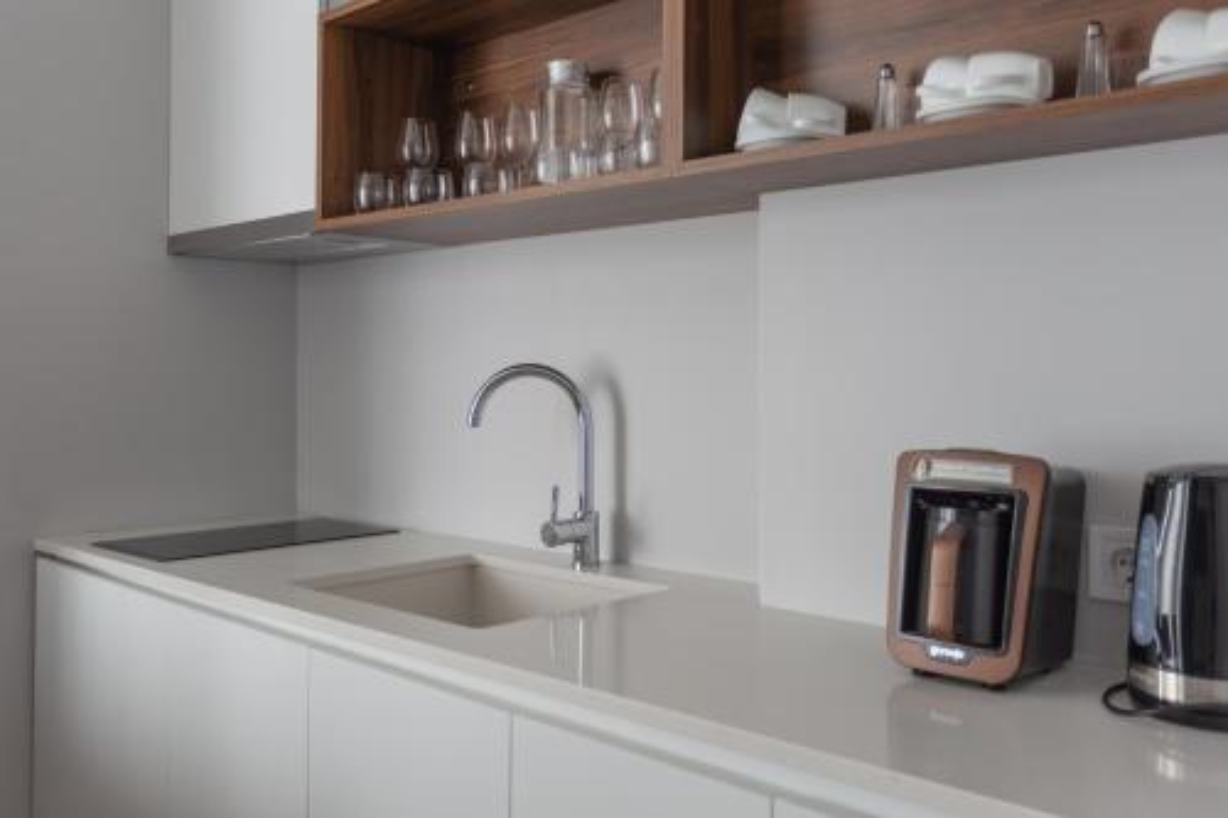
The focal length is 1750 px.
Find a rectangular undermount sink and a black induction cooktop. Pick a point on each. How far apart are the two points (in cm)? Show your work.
Rectangular undermount sink: at (482, 590), depth ≈ 313.2 cm
Black induction cooktop: at (241, 539), depth ≈ 330.5 cm
Offset across the image ≈ 47.4 cm
Depth offset = 330.5 − 313.2 = 17.3 cm
Total distance = √(offset across the image² + depth offset²) = √(47.4² + 17.3²) = 50.5 cm
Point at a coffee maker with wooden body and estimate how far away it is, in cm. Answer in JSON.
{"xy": [983, 566], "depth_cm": 227.2}
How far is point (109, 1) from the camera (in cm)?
340.0
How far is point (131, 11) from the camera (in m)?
3.434
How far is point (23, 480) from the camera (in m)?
3.282
